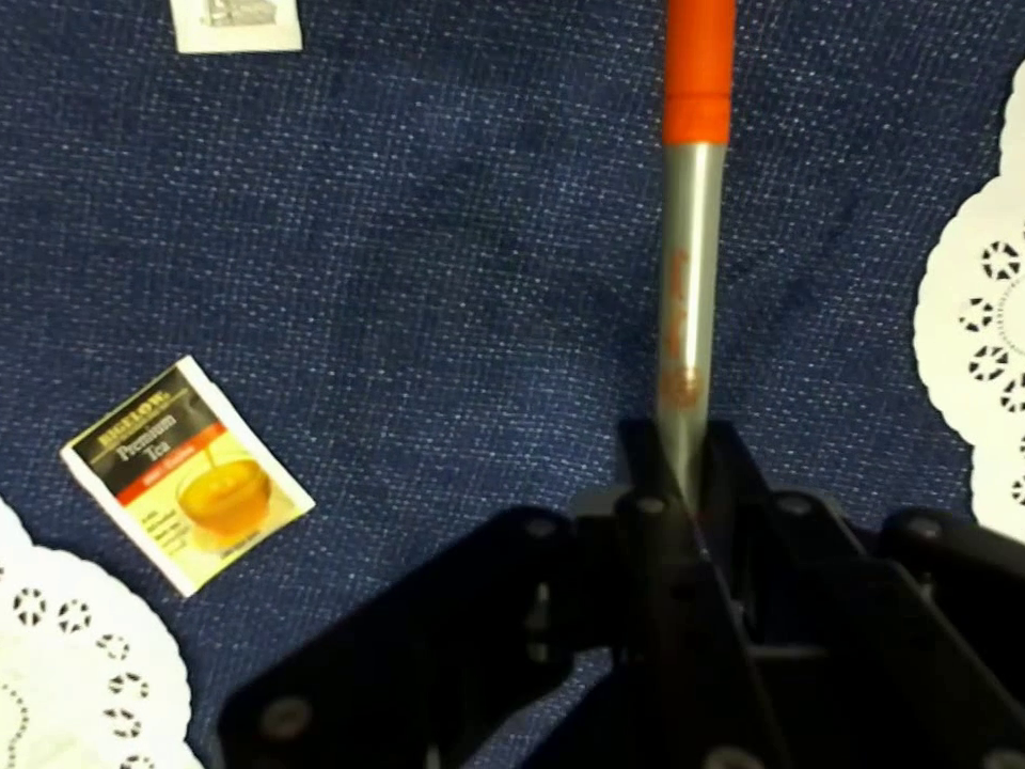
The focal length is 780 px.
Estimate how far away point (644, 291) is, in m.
0.241
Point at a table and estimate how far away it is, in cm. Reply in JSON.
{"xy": [440, 268], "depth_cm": 23.9}
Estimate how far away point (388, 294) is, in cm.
24.1
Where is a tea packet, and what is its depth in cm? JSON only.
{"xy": [186, 475], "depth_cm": 25.3}
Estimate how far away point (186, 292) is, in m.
0.241
